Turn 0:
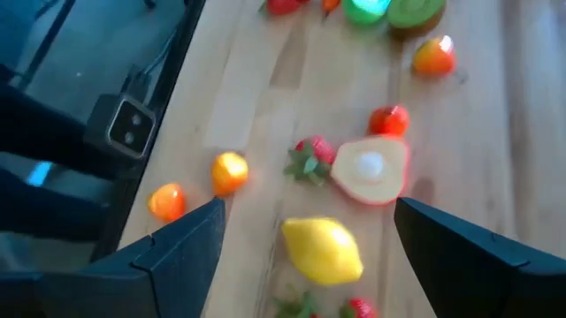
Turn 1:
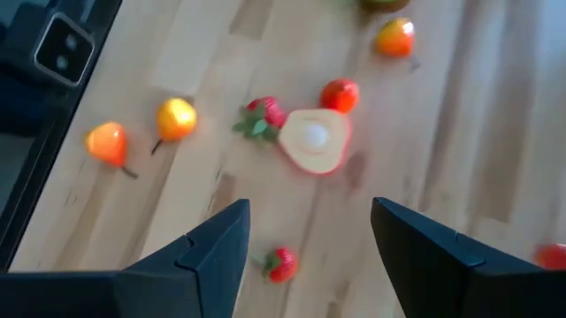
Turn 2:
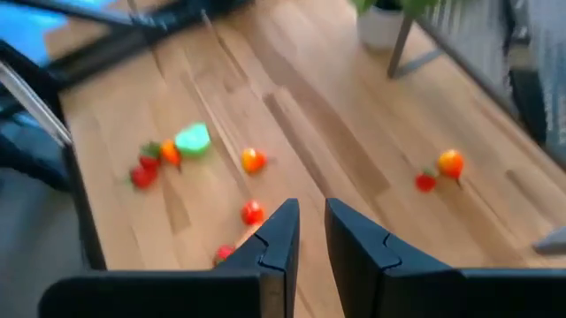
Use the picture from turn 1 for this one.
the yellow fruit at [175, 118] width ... 31 mm
